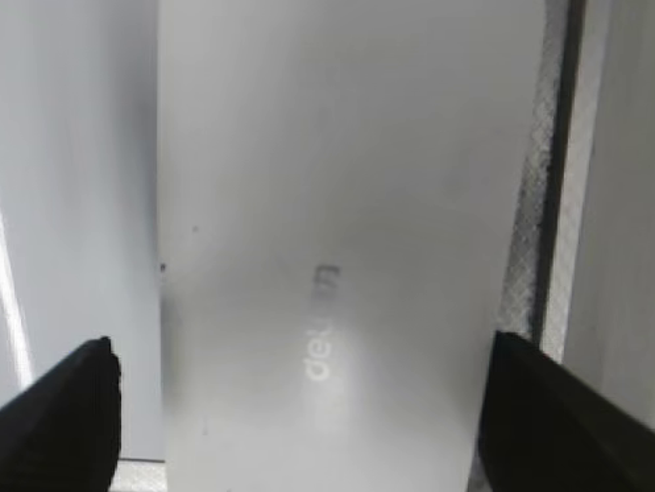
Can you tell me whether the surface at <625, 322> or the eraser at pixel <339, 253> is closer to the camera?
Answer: The closer one is the eraser at pixel <339, 253>.
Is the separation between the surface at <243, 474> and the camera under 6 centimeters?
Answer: no
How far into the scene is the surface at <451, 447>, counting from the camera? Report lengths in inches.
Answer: Approximately 4.7 inches.
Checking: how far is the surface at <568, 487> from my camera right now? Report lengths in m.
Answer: About 0.087 meters.
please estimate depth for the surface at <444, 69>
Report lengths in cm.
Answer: 9.8 centimeters from the camera.
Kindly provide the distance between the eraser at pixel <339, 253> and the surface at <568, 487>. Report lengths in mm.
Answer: That's roughly 47 millimeters.
